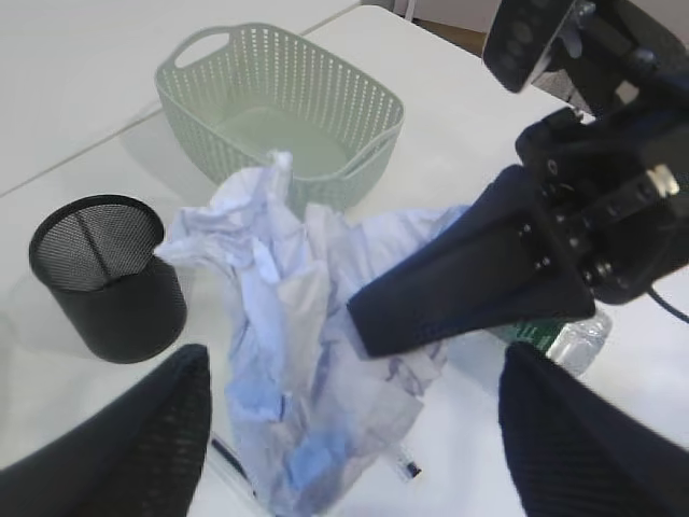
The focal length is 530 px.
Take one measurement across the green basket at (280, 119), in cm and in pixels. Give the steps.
True size ~ 22.7 cm
Edge pixels: (156, 70), (388, 161)
Size in pixels = sqrt((388 - 156)**2 + (161 - 70)**2) = 249 px
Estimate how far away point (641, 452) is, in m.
0.075
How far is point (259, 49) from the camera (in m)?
0.554
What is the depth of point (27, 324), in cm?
41.6
